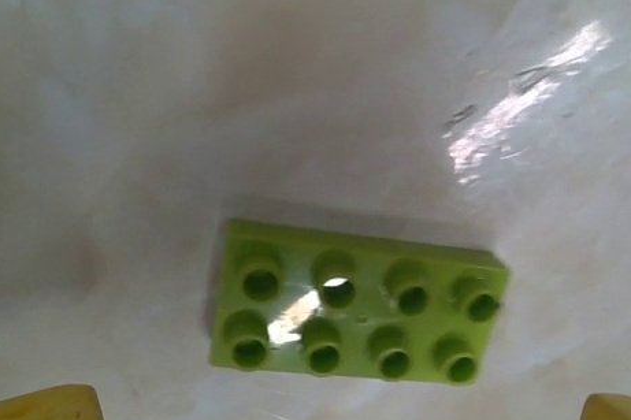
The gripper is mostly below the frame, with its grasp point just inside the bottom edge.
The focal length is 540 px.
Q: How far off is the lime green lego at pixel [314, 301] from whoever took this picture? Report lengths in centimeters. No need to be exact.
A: around 11 cm
